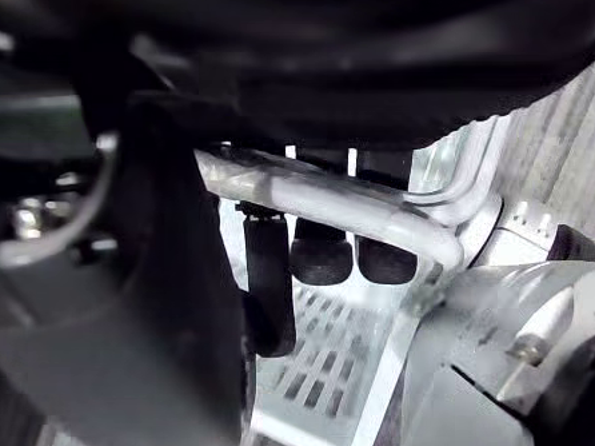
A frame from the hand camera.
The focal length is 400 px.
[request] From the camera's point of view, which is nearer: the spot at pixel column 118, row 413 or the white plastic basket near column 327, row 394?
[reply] The spot at pixel column 118, row 413.
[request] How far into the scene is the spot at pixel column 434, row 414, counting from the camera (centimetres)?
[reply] Roughly 13.8 cm.
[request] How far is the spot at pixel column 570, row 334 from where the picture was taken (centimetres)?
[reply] Roughly 10.6 cm.
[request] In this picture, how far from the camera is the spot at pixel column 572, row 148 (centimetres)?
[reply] Roughly 56.1 cm.
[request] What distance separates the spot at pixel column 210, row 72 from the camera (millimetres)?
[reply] Roughly 50 mm.
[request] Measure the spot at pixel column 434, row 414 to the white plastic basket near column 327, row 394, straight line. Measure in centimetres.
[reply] Roughly 17.7 cm.
